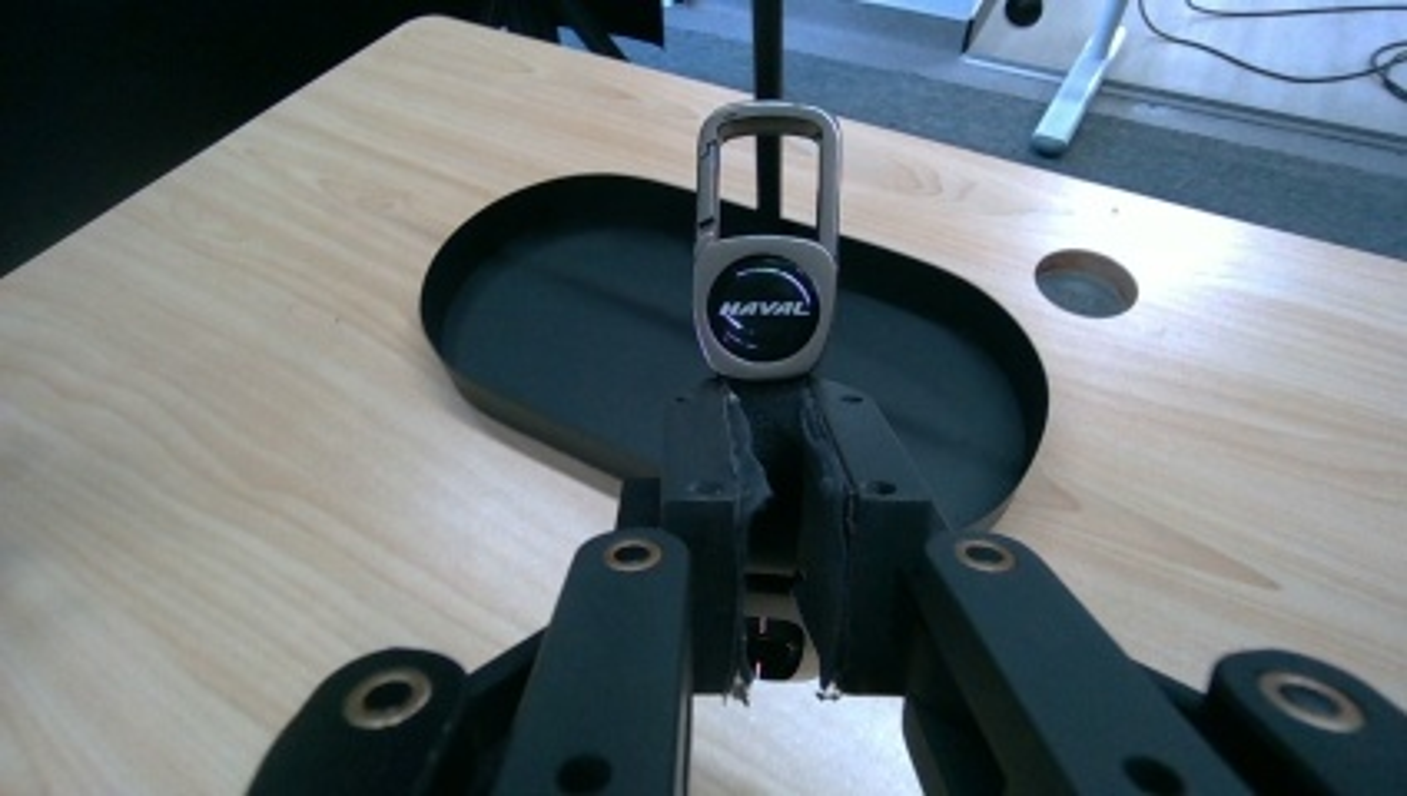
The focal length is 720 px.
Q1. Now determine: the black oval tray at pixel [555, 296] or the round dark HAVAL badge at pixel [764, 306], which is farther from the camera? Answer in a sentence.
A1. Comparing the black oval tray at pixel [555, 296] with the round dark HAVAL badge at pixel [764, 306], the object at greater depth is the black oval tray.

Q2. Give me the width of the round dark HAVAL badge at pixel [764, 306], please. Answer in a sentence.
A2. The round dark HAVAL badge at pixel [764, 306] is roughly 1.6 cm across.

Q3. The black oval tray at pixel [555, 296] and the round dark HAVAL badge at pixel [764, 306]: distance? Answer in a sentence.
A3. The vector from the black oval tray at pixel [555, 296] to the round dark HAVAL badge at pixel [764, 306] has a length of 29.0 cm.

